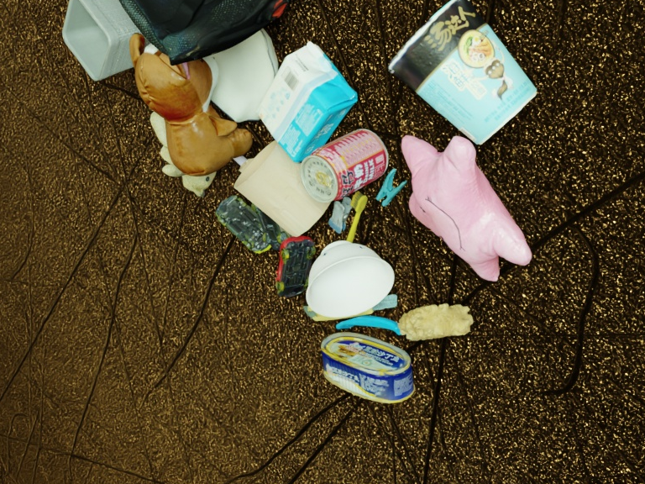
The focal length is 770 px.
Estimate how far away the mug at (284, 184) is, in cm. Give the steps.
Edges: (249, 159), (316, 222)
True size across the line of sight ≈ 12.3 cm
Size in the image = √((316 − 249)² + (222 − 159)²) = 92 px
Distance from the camera = focal length × true size / size in the image = 770 × 12.3 / 92 = 102.9 cm
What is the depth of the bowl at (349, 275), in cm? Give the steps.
Edges: (307, 280), (394, 280)
True size across the line of sight ≈ 11.5 cm
Size in the image = 394 − 307 = 87 px
Distance from the camera = focal length × true size / size in the image = 770 × 11.5 / 87 = 101.8 cm
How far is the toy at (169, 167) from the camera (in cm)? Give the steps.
Edges: (149, 116), (212, 182)
True size across the line of sight ≈ 13.7 cm
Size in the image = √((212 − 149)² + (182 − 116)²) = 91 px
Distance from the camera = focal length × true size / size in the image = 770 × 13.7 / 91 = 115.9 cm
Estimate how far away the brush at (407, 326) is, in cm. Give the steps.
Edges: (336, 327), (470, 310)
True size across the line of sight ≈ 17.6 cm
Size in the image = √((470 − 336)² + (327 − 310)²) = 135 px
Distance from the camera = focal length × true size / size in the image = 770 × 17.6 / 135 = 100.4 cm
